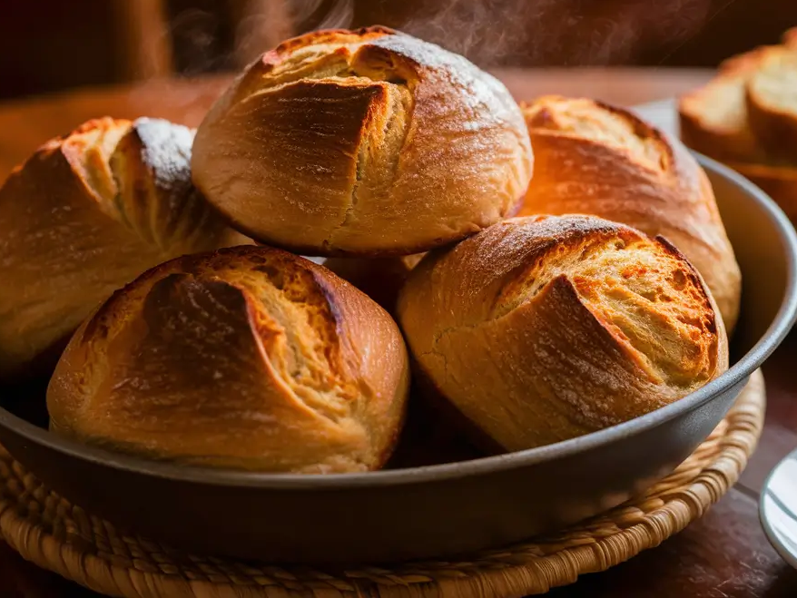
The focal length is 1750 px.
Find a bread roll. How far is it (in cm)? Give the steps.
Position in the image: (236, 367)
Edge pixels: (58, 365), (407, 371)
Size in the image = sqrt((407 - 58)^2 + (371 - 365)^2) = 349 px
Physical size ≈ 10.1 cm
Distance from the camera = focal length * physical size / size in the image = 1750 * 10.1 / 349 = 50.6 cm
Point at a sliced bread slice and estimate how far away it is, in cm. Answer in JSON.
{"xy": [782, 175], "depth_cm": 77.1}
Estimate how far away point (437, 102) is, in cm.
55.9
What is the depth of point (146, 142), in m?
0.586
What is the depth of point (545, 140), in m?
0.602
